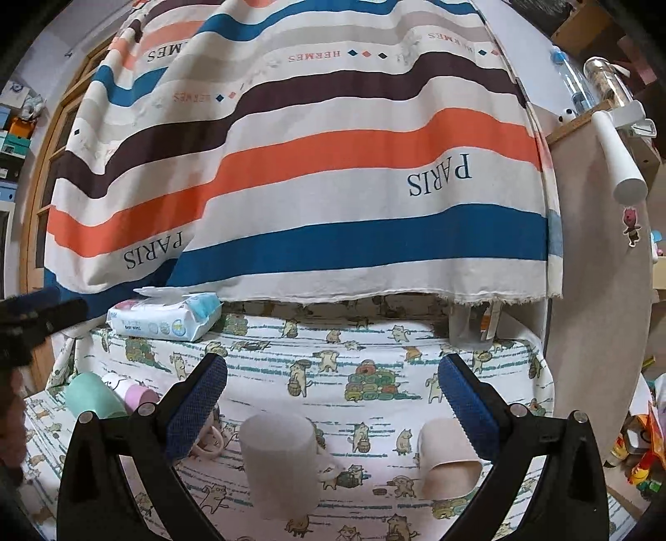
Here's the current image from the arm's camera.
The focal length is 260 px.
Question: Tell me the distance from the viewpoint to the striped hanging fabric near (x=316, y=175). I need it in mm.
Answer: I'd say 343 mm.

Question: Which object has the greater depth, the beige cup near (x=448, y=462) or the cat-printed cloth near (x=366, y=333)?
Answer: The more distant is the cat-printed cloth.

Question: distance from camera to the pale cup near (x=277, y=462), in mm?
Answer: About 179 mm from the camera.

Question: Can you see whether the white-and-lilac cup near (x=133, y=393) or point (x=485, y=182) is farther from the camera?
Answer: The white-and-lilac cup near (x=133, y=393) is the farther one.

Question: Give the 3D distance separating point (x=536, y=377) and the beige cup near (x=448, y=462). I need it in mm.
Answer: 253 mm or so.

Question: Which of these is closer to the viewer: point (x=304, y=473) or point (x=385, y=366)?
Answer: The closer one is point (x=304, y=473).

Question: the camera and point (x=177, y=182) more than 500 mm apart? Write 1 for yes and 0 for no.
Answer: 0

